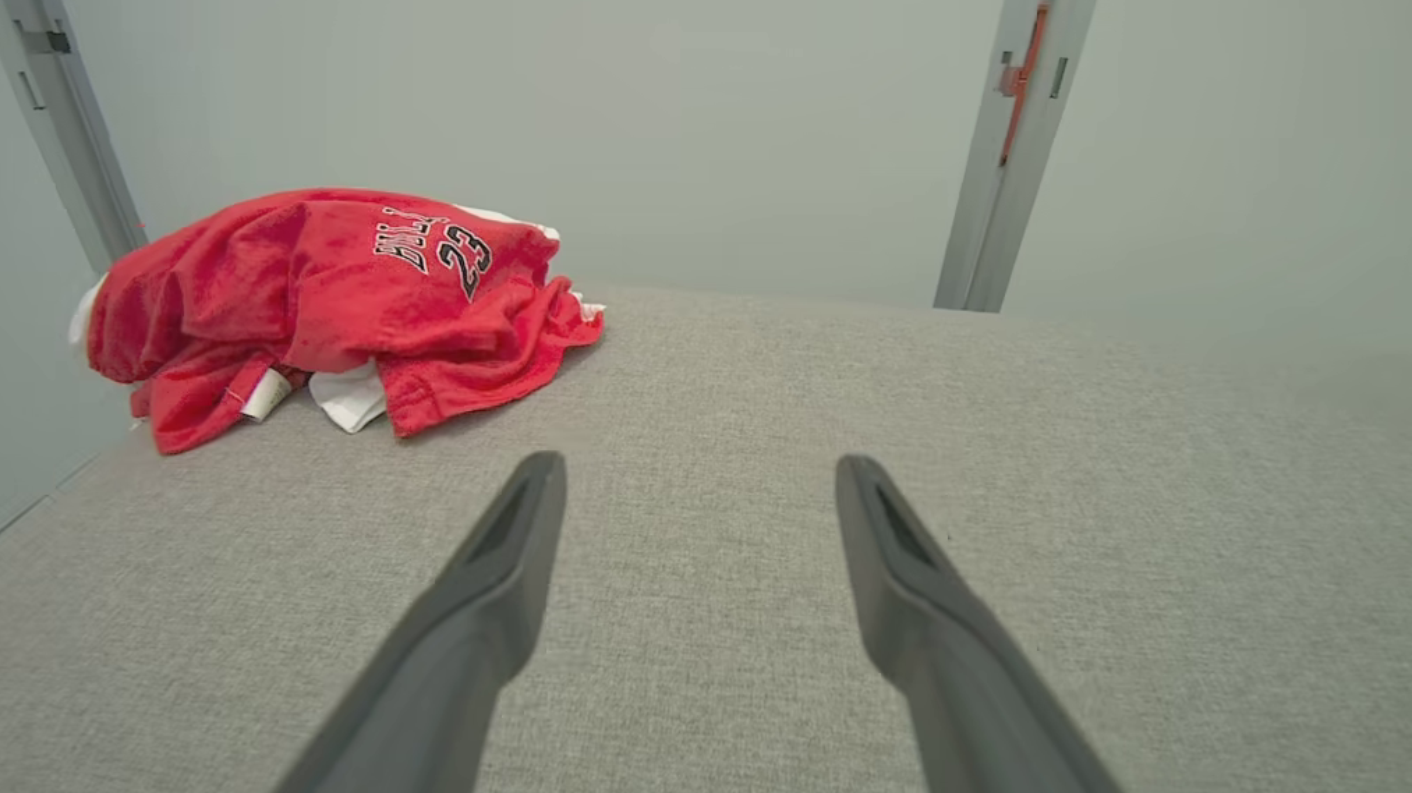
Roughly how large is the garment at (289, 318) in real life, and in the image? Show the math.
Physical size ≈ 26.0 cm
Endpoints: (71, 334), (582, 297)
Size in the image = sqrt((582 - 71)^2 + (334 - 297)^2) = 512 px
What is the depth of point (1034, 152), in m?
0.661
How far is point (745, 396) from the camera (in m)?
0.339
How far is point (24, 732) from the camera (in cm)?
19.7
